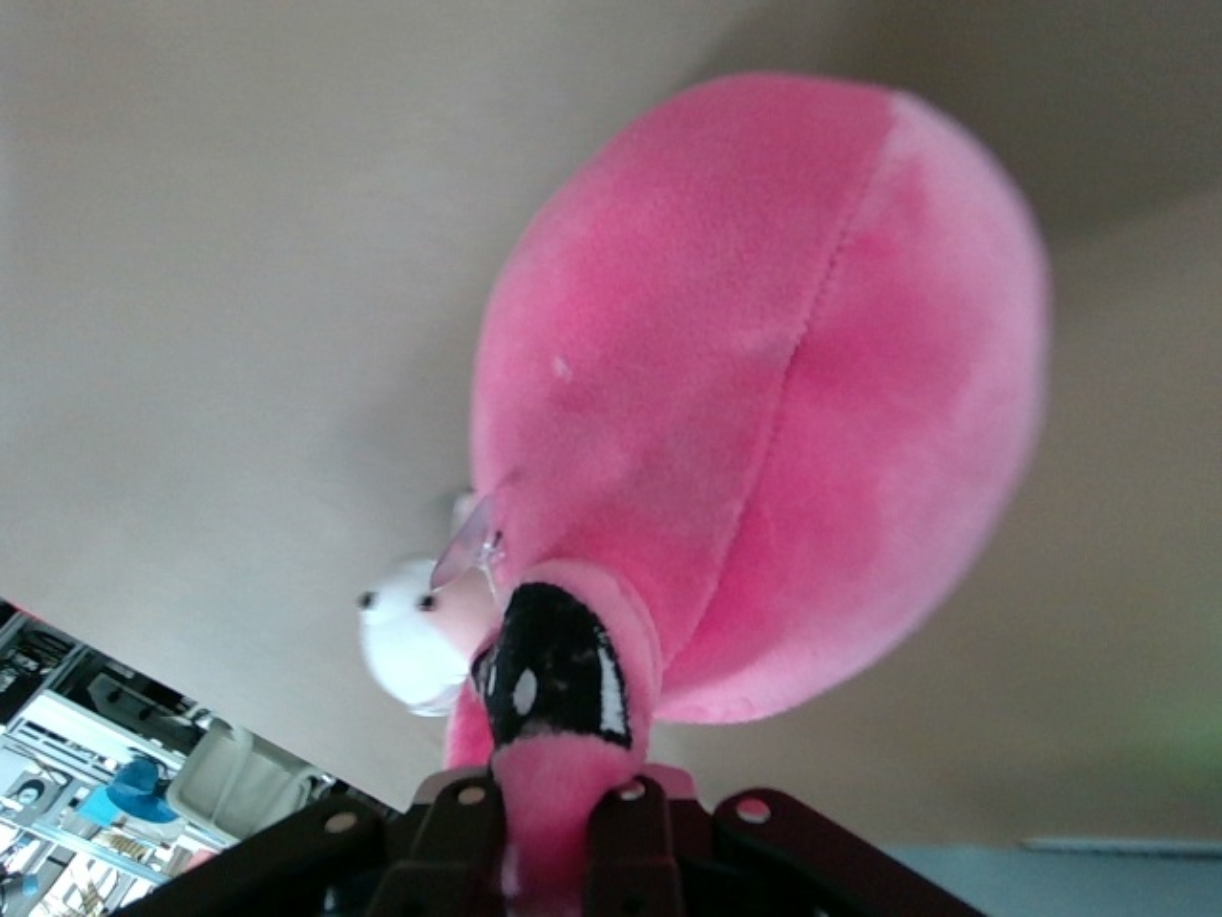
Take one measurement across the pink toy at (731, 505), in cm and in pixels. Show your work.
Actual size ≈ 12.3 cm
Opposite edges: (517, 245), (863, 665)
Size in the image = sqrt((863 - 517)^2 + (665 - 245)^2) = 544 px
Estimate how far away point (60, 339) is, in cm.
63.7
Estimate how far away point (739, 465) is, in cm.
13.9
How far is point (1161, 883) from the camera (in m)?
0.710
